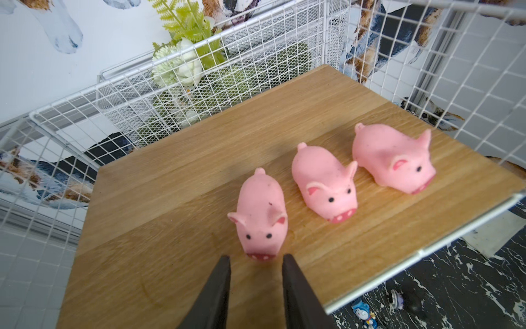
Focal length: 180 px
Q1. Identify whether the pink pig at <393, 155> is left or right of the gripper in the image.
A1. right

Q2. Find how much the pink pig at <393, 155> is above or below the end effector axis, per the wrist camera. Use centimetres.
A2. up: 4.4

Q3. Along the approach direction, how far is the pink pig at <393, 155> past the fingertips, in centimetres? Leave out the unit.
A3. 3.1

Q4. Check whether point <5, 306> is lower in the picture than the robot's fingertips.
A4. yes

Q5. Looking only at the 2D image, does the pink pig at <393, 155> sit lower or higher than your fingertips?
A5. higher

